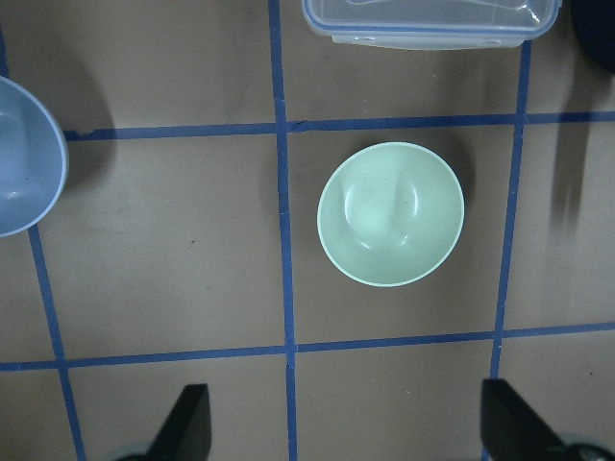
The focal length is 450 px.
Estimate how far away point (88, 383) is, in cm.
49.0
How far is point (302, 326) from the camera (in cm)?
49.0
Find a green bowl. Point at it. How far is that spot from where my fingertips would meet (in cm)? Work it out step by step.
Where the fingertips would meet: pixel (342, 391), depth ~ 16.0 cm
Green bowl: pixel (391, 202), depth ~ 45.3 cm
Forward = object depth - fingertip depth = 45.3 - 16.0 = 29.3 cm
Right of the fingertips ~ 7.1 cm
Down from the fingertips ~ -8.6 cm
Straight-line distance = sqrt(forward**2 + right**2 + down**2) = sqrt(29.3**2 + 7.1**2 + (-8.6)**2) = 31.4 cm
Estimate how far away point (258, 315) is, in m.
0.482
